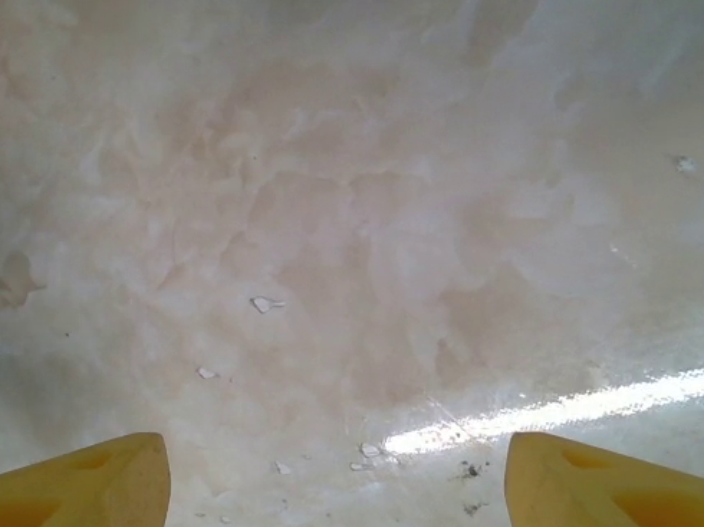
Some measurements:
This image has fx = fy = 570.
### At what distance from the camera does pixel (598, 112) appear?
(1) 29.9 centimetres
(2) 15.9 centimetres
(2)

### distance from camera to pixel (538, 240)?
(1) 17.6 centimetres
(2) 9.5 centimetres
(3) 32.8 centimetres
(1)

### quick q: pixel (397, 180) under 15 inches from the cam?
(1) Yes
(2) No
(1)

